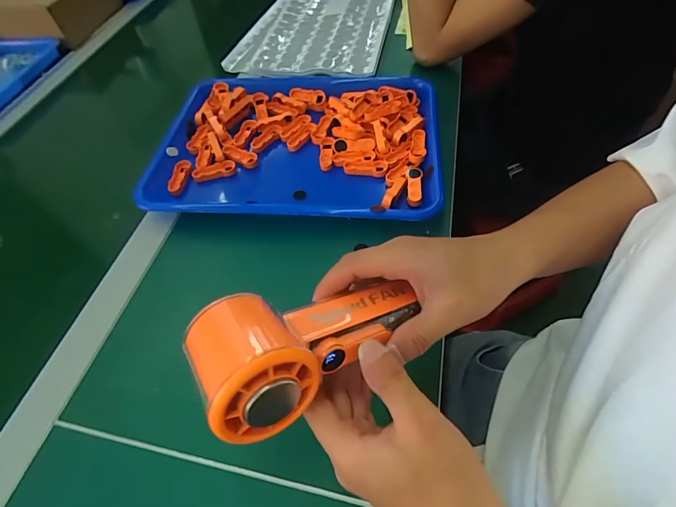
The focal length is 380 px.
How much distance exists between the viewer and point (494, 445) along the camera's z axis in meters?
0.325

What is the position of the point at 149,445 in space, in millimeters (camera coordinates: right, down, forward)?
(-144, 147, 293)

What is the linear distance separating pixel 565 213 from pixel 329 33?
0.511m

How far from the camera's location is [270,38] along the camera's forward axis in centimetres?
64.2

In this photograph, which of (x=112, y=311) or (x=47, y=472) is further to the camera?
(x=112, y=311)

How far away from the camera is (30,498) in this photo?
27.8 centimetres

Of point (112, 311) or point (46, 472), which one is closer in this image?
point (46, 472)

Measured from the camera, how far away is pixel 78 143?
0.870 metres

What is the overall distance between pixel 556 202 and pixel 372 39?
1.437ft

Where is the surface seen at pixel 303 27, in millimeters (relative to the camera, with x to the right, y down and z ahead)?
(-59, -382, 649)

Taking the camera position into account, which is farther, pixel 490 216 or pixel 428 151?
pixel 490 216

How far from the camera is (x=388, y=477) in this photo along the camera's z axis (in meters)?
0.190

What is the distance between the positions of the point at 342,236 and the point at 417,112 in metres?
0.219

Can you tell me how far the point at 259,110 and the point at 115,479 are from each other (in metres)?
0.426

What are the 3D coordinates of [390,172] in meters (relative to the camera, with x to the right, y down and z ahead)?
(0.060, -0.092, 0.436)

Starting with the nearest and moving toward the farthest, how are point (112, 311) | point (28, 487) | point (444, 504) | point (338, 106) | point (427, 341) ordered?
point (444, 504)
point (427, 341)
point (28, 487)
point (112, 311)
point (338, 106)

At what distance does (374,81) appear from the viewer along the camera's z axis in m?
0.520

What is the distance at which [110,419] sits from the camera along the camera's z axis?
0.995 ft

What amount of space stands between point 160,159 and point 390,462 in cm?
41.0

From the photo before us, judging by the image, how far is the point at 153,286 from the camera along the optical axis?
0.365 m

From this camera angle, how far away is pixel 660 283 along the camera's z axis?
0.696 ft

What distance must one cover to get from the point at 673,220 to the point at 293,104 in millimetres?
423

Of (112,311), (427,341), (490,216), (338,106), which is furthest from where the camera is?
(490,216)
